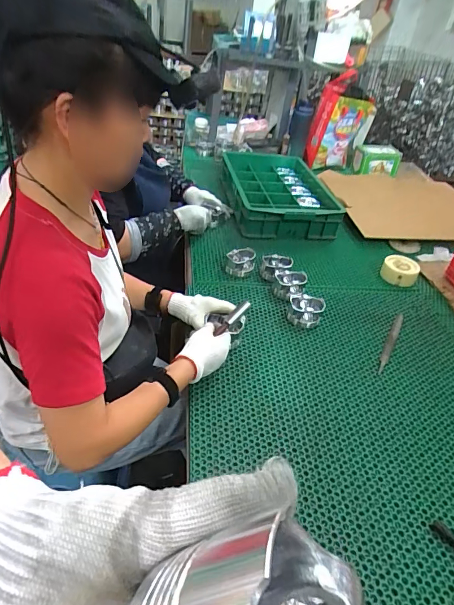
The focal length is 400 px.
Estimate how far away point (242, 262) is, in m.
1.065
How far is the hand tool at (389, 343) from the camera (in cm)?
91.8
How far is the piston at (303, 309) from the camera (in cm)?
94.5
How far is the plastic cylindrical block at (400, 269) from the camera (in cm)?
112.8
